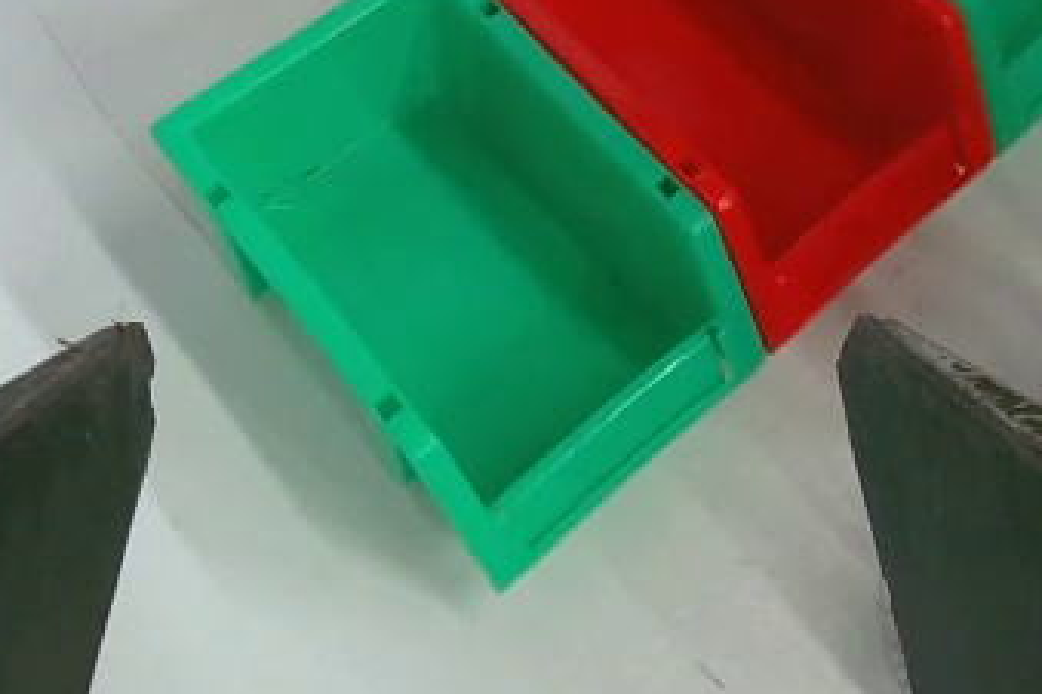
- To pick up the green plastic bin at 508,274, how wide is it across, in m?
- About 0.119 metres, judging by the image.
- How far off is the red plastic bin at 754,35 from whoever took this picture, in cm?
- Estimated at 50.7 centimetres.
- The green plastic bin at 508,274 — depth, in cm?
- 45.7 centimetres from the camera.
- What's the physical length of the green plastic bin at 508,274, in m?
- It's 0.186 metres long.
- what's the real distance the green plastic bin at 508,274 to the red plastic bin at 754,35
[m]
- Around 0.152 metres, point to point.
